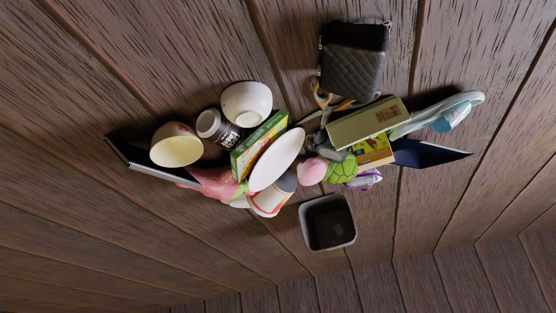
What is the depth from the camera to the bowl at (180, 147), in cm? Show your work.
Edges: (150, 146), (203, 146)
True size across the view: about 12.1 cm
Size in the image = 203 - 150 = 53 px
Focal length: about 400 px
Depth = focal length * true size / size in the image = 400 * 12.1 / 53 = 91.3 cm
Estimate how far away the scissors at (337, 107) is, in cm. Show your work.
Edges: (294, 125), (381, 92)
True size across the view: about 21.8 cm
Size in the image = sqrt((381 - 294)^2 + (125 - 92)^2) = 93 px
Depth = focal length * true size / size in the image = 400 * 21.8 / 93 = 93.8 cm
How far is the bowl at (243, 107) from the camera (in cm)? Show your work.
Edges: (220, 104), (272, 104)
True size across the view: about 11.3 cm
Size in the image = 272 - 220 = 52 px
Depth = focal length * true size / size in the image = 400 * 11.3 / 52 = 86.9 cm
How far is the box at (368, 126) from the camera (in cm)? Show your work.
Edges: (330, 139), (404, 106)
True size across the view: about 19.8 cm
Size in the image = sqrt((404 - 330)^2 + (139 - 106)^2) = 81 px
Depth = focal length * true size / size in the image = 400 * 19.8 / 81 = 97.8 cm
